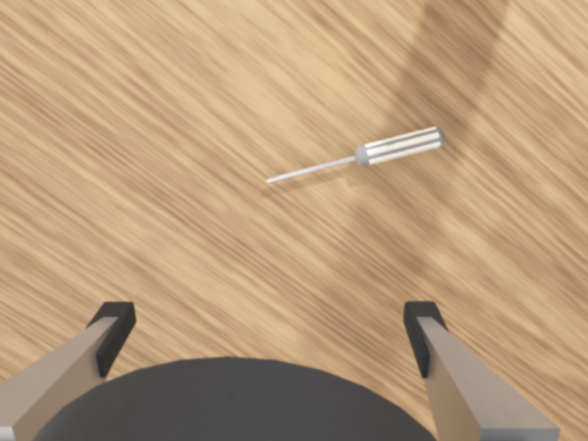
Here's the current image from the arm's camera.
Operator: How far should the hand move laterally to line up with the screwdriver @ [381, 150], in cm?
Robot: Right: 7 centimetres
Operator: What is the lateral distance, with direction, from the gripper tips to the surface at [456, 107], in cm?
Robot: Right: 13 centimetres
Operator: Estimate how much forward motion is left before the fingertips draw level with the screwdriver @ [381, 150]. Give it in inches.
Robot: About 10 inches
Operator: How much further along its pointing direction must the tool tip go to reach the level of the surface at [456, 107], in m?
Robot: About 0.28 metres
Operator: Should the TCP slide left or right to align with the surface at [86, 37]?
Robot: Left
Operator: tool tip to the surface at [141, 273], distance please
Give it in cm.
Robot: About 35 centimetres
